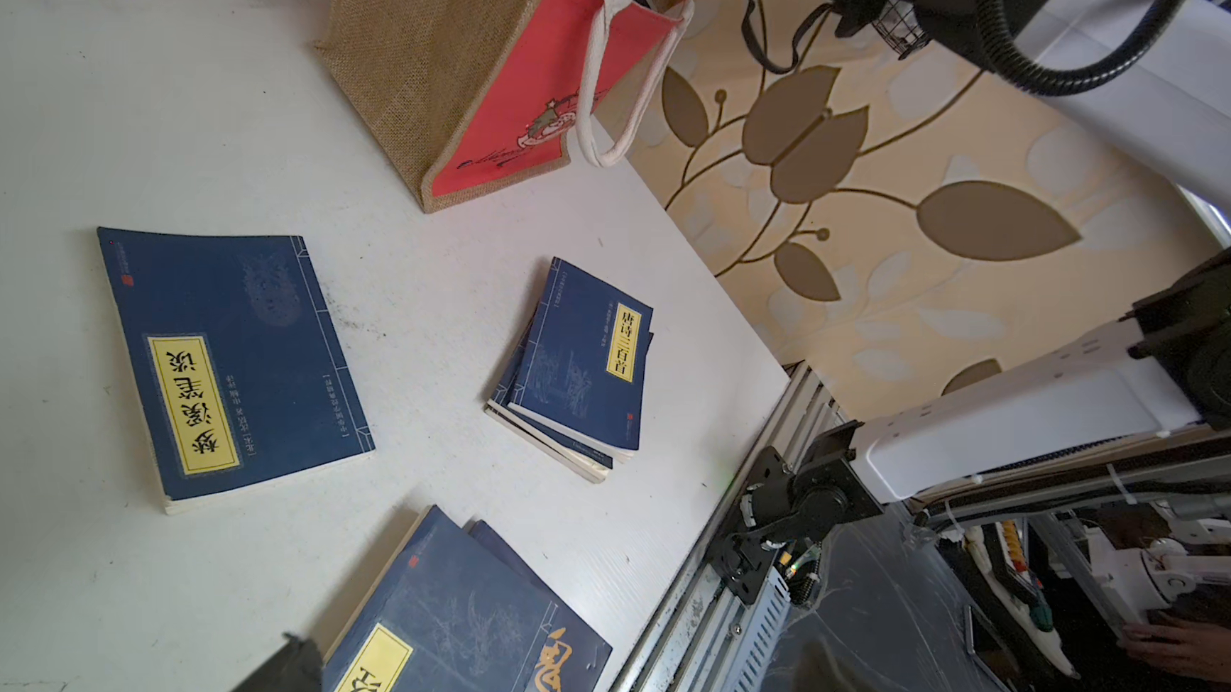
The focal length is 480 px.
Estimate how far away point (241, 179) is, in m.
0.399
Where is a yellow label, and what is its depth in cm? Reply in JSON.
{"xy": [206, 447], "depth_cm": 30.3}
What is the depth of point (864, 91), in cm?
56.7
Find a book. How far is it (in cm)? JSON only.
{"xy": [254, 414], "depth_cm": 32.7}
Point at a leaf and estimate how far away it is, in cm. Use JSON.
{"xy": [982, 219], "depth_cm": 55.3}
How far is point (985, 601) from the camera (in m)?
0.713
